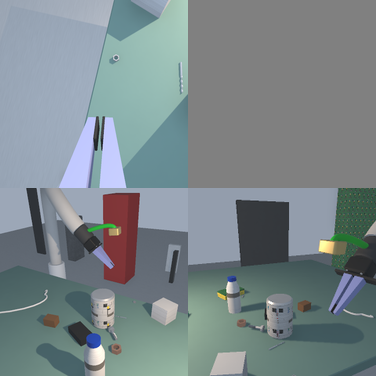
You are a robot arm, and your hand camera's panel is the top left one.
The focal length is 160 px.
What's the range from the camera to the nut near (116, 56)? A rough figure will do. 253 millimeters
From the camera, how far is the spot at pixel (34, 27)? A rough figure will do. 1034 millimeters
Is the distance from the camera to the spot at pixel (145, 29) smaller than the distance from the camera to the spot at pixel (9, 95)? Reply YES or NO. YES
Given 2000 millimeters, is the spot at pixel (25, 93) nearer the camera than that? Reply YES or NO. YES
What's the depth to the spot at pixel (0, 167)? A rough figure will do. 978 millimeters
Depth of the spot at pixel (35, 115) from the viewer? A rough figure will do. 981 millimeters
What's the depth of the spot at pixel (33, 28) in this frame? A rough figure will do. 1035 millimeters
